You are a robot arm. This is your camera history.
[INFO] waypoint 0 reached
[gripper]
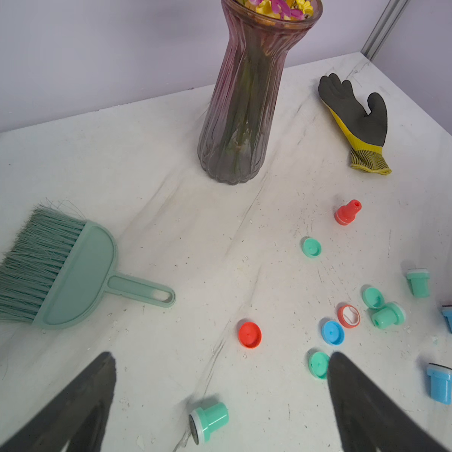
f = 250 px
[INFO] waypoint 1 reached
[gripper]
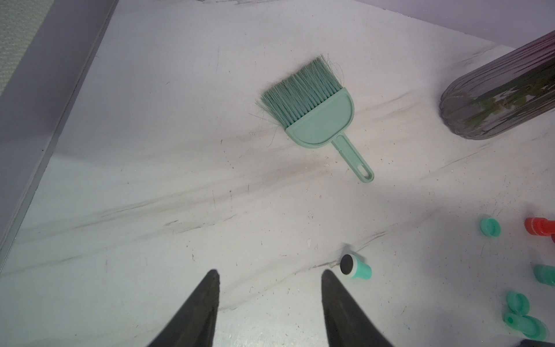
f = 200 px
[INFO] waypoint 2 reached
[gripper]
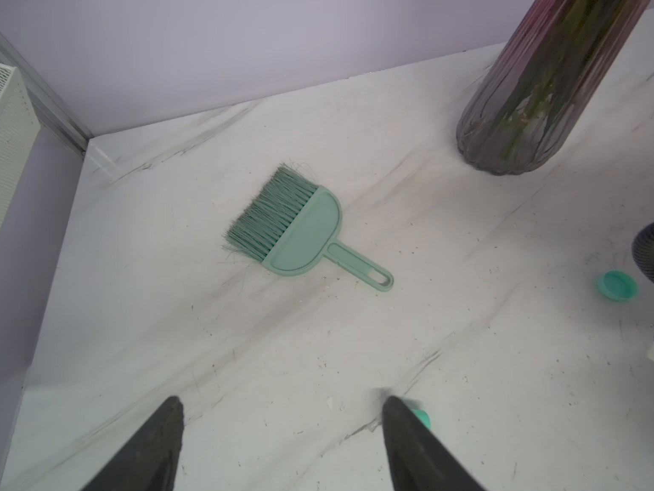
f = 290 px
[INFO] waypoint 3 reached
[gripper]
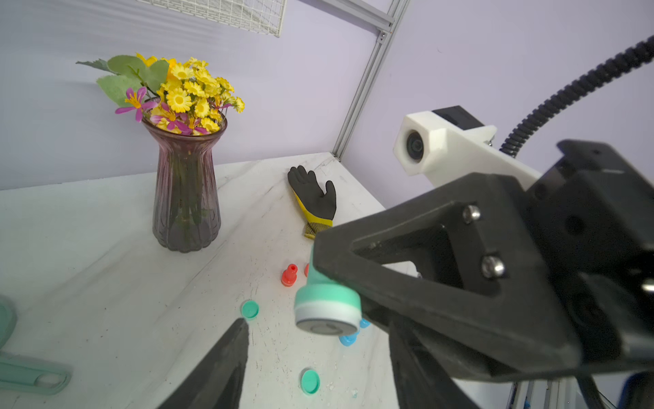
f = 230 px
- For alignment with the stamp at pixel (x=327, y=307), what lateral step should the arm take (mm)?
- 2 mm right
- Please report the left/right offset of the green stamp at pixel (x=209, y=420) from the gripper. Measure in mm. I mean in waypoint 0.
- 14 mm left
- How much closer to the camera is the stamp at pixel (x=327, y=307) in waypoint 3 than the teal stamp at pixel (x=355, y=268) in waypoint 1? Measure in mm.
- 154 mm
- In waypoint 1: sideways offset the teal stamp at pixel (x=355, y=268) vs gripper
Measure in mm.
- 101 mm right
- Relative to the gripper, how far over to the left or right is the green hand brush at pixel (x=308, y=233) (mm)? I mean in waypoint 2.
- 26 mm right
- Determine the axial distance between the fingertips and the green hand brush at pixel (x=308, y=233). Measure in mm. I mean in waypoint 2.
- 250 mm
